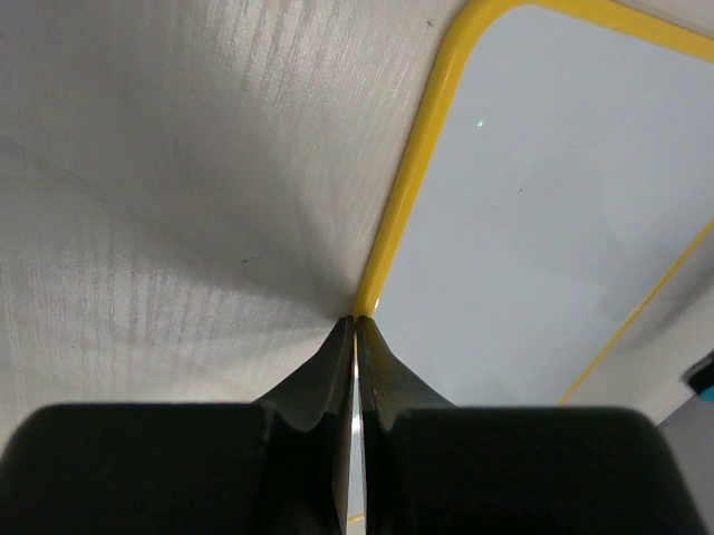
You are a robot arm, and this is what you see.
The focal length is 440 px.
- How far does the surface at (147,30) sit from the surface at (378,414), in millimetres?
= 76
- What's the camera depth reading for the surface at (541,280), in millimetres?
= 184
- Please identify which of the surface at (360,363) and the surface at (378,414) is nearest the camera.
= surface at (378,414)
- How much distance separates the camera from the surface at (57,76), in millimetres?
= 74
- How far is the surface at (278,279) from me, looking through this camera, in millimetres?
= 126
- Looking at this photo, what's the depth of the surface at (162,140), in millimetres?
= 88
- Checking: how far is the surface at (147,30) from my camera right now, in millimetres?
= 75
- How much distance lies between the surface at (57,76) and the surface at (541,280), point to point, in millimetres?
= 173
